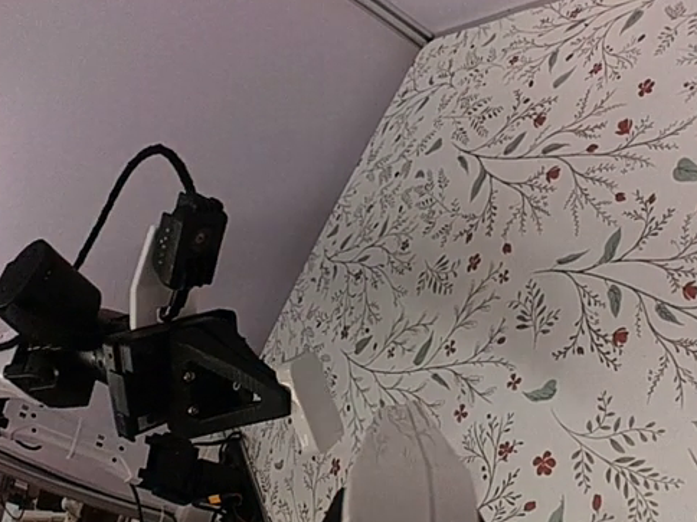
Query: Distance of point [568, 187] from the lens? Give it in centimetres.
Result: About 36.0 cm.
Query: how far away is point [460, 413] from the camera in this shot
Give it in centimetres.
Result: About 36.1 cm.
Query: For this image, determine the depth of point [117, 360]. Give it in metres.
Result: About 0.257 m.
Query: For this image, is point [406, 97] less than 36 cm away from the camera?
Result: No.
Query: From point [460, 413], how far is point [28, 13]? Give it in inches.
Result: About 31.9 in.
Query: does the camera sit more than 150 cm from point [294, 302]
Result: No.
